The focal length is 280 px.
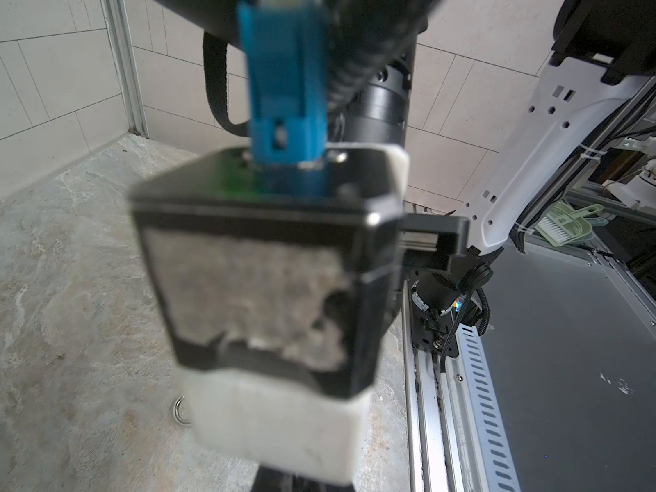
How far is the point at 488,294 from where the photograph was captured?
57.8cm

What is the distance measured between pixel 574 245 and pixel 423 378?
2.197 feet

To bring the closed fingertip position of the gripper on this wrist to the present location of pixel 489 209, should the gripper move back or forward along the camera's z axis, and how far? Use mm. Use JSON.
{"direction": "forward", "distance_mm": 265}

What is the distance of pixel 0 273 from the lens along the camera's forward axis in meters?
0.34

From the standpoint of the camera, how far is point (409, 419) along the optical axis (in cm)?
36.3

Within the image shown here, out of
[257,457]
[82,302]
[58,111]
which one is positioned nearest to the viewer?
[257,457]

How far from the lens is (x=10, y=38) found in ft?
1.34

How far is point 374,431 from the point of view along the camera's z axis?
34.0 centimetres

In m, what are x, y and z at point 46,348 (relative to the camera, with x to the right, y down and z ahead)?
(-0.344, 0.116, 0.290)

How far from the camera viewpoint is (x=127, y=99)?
2.177 feet

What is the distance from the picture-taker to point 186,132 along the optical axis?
28.46 inches

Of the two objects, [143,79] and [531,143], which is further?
[143,79]

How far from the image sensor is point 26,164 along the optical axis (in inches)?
18.38

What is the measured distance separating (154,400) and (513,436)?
461mm

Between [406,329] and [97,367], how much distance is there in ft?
1.44

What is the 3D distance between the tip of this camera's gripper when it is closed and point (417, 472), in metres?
0.32

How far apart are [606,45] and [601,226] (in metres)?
0.89

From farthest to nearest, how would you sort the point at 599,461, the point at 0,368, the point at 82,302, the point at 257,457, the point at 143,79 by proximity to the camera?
1. the point at 143,79
2. the point at 599,461
3. the point at 82,302
4. the point at 0,368
5. the point at 257,457

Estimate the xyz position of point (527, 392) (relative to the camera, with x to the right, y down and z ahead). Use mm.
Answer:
(295, 207, 441)

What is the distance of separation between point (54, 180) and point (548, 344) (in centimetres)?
96.5

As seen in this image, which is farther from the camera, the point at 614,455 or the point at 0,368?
the point at 614,455

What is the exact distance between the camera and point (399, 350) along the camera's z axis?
0.43m

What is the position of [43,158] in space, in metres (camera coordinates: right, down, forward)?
(-0.573, -0.167, 0.496)

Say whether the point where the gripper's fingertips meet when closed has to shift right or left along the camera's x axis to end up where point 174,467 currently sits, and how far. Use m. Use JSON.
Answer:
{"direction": "left", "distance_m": 0.146}

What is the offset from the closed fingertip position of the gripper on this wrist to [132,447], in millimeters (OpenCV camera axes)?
(-192, 141, 163)

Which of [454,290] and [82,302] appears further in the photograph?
[454,290]

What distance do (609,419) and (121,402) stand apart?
2.210 ft
